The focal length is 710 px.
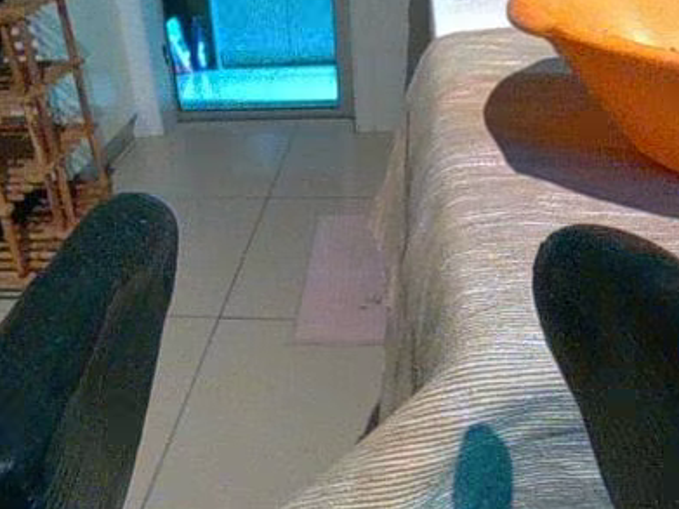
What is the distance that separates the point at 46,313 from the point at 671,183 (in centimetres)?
23.5

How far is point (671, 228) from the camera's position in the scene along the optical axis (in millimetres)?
226

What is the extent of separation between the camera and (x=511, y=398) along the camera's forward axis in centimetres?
17.6

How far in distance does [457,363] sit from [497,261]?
47mm

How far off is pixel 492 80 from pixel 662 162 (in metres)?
0.122

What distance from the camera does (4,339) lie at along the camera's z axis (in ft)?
0.223

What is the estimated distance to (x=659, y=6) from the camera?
314mm

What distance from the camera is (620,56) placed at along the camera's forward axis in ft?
0.648

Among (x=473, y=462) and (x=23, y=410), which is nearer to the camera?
(x=23, y=410)

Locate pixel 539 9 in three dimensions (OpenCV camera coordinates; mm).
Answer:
(78, -95, 271)

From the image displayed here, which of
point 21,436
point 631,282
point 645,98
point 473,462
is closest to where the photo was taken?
point 21,436

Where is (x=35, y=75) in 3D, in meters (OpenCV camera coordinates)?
(-0.682, -0.402, 1.535)

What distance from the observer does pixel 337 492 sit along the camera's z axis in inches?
7.30

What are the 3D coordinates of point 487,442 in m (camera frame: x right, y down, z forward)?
(0.036, 0.046, 0.180)

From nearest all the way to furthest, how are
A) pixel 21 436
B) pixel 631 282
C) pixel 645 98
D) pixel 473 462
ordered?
pixel 21 436
pixel 631 282
pixel 473 462
pixel 645 98

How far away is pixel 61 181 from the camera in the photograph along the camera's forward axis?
5.389ft

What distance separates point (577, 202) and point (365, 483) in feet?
0.404

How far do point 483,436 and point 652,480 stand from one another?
10.0cm

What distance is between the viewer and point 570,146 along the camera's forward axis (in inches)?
11.23

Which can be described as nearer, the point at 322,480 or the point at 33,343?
the point at 33,343

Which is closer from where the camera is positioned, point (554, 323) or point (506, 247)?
point (554, 323)

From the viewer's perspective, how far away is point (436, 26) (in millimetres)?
484

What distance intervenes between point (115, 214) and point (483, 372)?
11.3 centimetres
